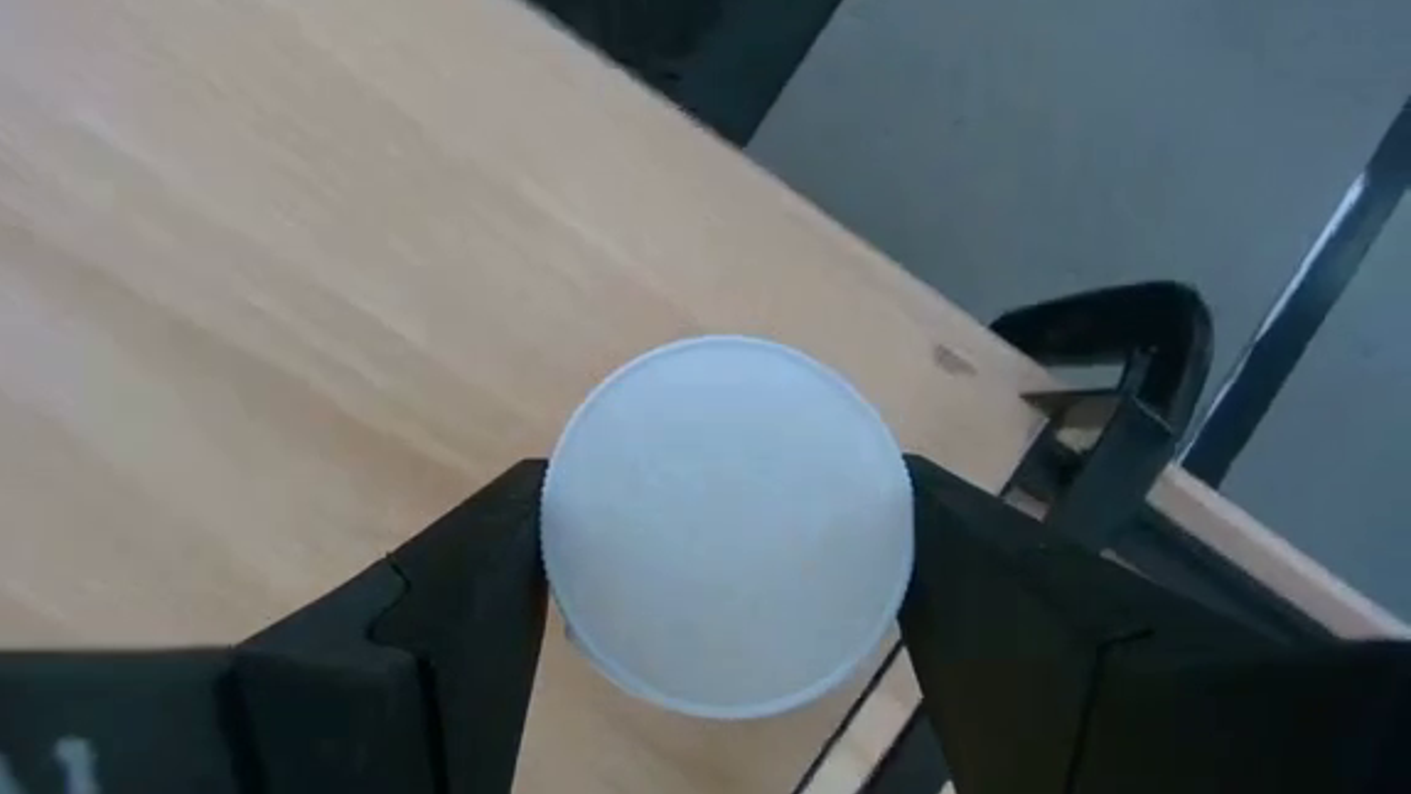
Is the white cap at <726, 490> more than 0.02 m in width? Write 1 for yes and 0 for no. 1
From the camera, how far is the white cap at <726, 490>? about 9.2 cm
